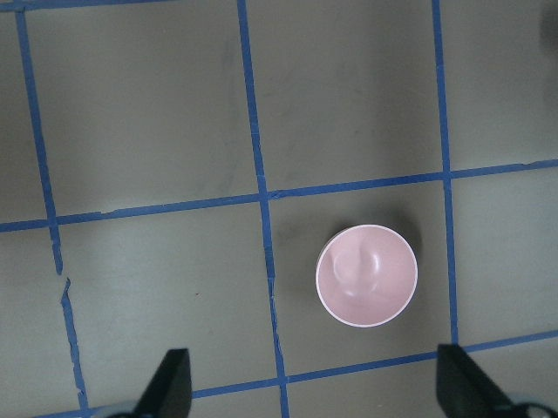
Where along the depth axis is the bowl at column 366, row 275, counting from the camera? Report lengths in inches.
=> About 20in.
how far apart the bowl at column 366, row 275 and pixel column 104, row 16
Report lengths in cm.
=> It's about 43cm.
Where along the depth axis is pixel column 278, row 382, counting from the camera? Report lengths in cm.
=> Estimated at 51cm.
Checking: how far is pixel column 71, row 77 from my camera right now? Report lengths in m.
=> Around 0.45m.
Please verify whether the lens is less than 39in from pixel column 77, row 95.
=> Yes
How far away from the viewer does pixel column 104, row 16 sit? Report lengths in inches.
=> Close to 18in.
